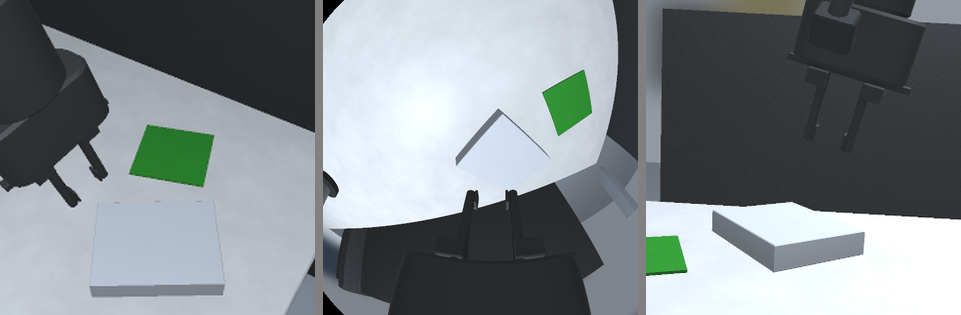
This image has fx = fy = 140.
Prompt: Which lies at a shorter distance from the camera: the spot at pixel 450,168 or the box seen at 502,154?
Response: the box seen at 502,154

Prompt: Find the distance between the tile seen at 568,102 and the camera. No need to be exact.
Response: about 195 mm

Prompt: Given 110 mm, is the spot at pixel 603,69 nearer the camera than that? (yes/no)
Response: no

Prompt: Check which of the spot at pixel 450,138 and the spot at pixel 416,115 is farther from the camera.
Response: the spot at pixel 450,138

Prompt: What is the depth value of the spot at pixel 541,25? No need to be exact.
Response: about 117 mm

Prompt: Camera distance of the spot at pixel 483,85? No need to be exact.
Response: about 171 mm

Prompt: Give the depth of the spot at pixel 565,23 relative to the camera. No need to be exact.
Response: about 108 mm

